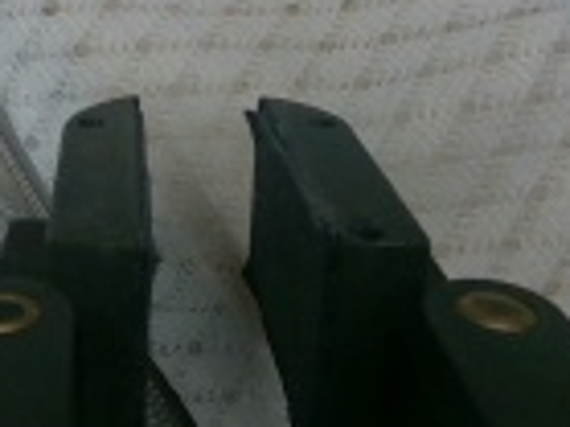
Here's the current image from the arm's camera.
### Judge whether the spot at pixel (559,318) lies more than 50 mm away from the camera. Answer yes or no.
Yes.

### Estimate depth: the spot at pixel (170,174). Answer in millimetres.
The spot at pixel (170,174) sits about 99 mm away.

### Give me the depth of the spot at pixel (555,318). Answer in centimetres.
Roughly 7.6 cm from the viewpoint.

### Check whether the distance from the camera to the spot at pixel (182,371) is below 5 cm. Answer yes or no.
No.

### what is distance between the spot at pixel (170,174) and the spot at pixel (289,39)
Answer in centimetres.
~4.0 cm

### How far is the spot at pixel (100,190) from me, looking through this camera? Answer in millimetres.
Maybe 79 mm.

